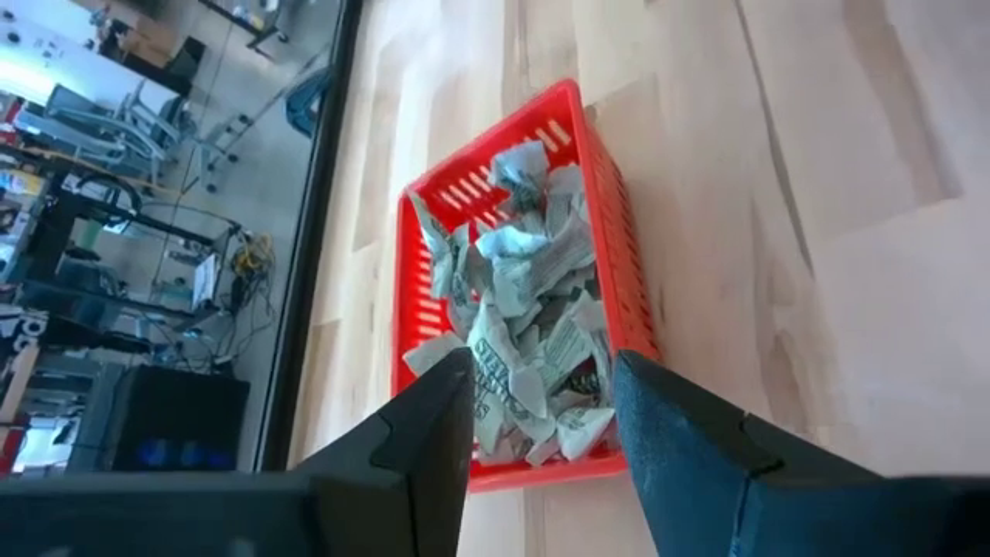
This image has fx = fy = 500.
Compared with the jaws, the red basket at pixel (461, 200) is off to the left.
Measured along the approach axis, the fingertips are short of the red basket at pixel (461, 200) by 6 in.
